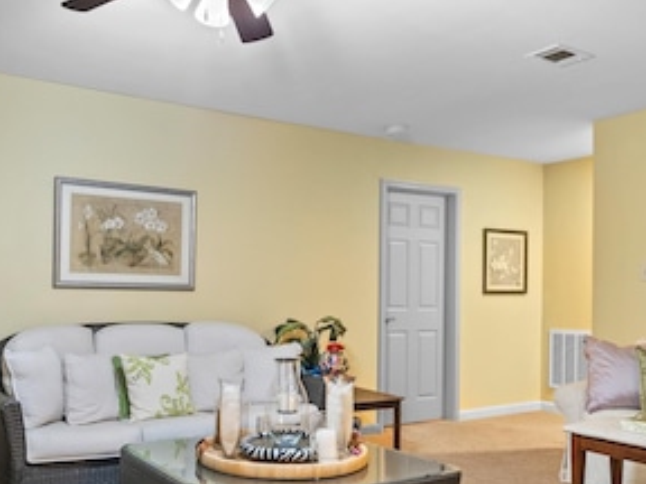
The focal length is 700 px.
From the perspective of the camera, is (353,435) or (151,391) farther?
(151,391)

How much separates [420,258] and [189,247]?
229 cm

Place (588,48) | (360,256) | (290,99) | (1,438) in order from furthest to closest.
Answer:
(360,256), (290,99), (588,48), (1,438)

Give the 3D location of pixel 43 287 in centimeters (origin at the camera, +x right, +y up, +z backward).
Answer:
(-167, -27, -402)

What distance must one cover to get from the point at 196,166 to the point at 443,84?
5.43 ft

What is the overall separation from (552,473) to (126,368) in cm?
272

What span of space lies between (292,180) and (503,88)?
5.18ft

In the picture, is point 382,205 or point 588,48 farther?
point 382,205

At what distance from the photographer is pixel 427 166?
19.8 ft

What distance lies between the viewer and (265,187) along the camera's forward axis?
198 inches

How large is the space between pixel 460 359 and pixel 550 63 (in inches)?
117

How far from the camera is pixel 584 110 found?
4976 millimetres

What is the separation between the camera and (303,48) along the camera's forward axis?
365 cm

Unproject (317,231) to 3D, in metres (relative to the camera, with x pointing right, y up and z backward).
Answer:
(-0.06, 0.07, -5.30)

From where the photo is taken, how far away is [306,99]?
4588 millimetres

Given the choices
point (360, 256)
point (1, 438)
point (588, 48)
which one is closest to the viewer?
point (1, 438)

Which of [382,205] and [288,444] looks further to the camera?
[382,205]

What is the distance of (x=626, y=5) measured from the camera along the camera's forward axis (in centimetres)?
325

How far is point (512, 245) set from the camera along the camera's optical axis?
6.63 metres

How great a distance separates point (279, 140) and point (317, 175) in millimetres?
414

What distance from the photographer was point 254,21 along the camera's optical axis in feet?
8.42

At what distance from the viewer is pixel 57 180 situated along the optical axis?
409cm

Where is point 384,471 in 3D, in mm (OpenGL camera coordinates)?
(220, -844, -2536)
